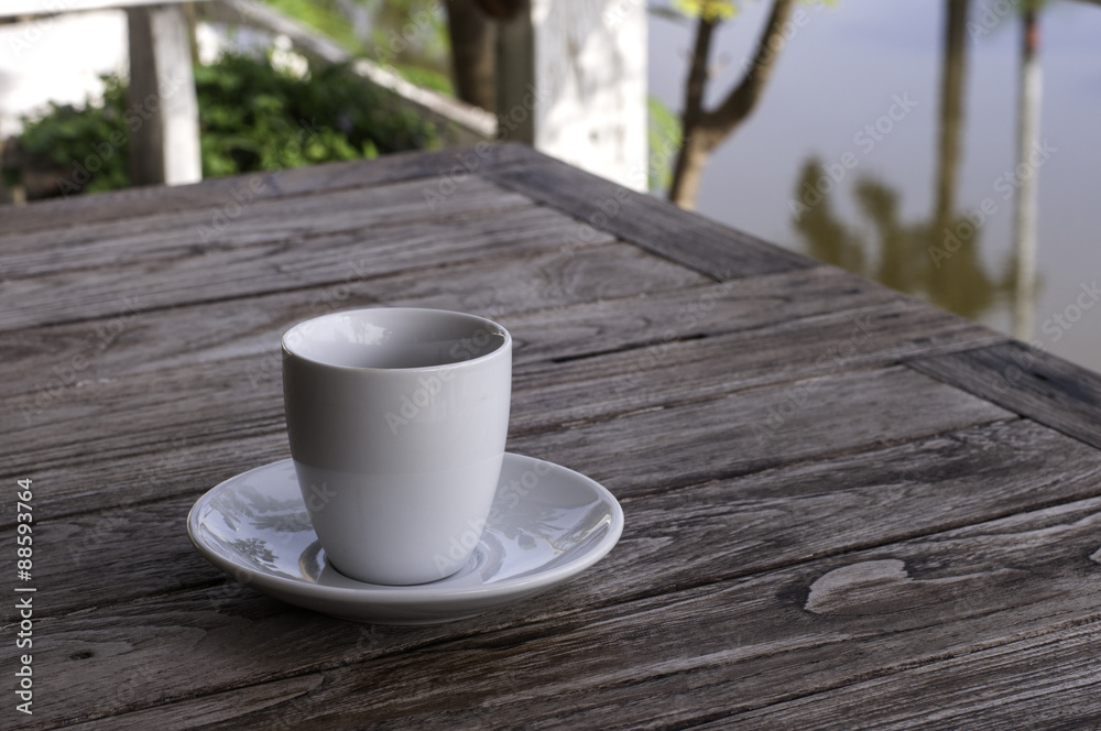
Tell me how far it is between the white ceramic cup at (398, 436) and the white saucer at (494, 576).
Around 2.5 inches.

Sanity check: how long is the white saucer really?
Best guess, 5.8 inches.

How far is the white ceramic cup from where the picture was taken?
It's roughly 22.7 inches from the lens.

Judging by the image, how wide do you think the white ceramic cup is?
Around 2.9 inches, I'd say.

